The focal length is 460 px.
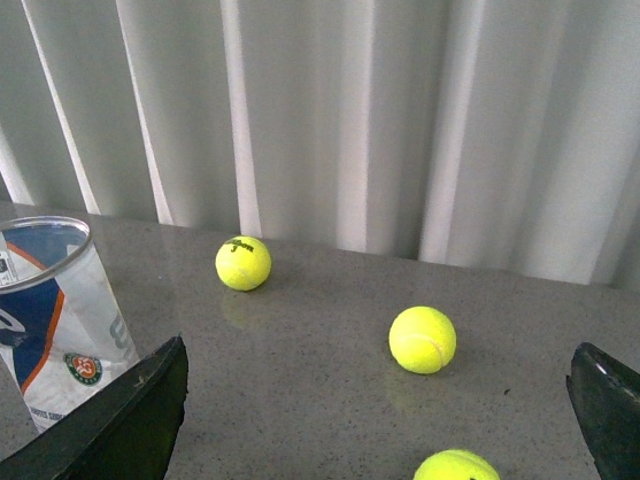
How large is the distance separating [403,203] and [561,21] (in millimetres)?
288

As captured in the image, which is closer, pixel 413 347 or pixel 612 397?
pixel 612 397

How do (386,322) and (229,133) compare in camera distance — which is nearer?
(386,322)

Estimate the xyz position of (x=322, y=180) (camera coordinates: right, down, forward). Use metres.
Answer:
(0.004, -0.088, 0.682)

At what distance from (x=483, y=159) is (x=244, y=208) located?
350 mm

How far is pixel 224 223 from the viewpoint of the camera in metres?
0.770

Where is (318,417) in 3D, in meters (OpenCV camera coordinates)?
(-0.001, 0.164, 0.419)

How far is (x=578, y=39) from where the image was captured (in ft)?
1.648

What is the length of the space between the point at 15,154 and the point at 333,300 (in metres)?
0.581

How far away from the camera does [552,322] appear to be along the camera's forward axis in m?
0.540

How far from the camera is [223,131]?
687mm

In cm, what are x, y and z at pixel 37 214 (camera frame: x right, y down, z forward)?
(-47.6, -4.3, 78.0)

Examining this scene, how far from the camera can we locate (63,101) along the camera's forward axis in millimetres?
675

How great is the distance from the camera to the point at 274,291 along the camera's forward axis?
593 millimetres

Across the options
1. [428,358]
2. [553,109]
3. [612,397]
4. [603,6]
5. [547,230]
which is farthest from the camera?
[547,230]

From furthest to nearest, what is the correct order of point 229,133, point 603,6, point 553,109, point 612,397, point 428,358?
1. point 229,133
2. point 553,109
3. point 603,6
4. point 428,358
5. point 612,397

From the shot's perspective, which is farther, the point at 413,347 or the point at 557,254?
the point at 557,254

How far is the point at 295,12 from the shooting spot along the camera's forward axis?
57.2 centimetres

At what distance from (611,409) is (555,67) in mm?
546

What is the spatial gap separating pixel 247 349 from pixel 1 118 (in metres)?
0.561

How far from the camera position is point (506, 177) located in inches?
23.47

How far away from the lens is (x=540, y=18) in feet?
1.639

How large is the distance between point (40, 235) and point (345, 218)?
43.3 centimetres
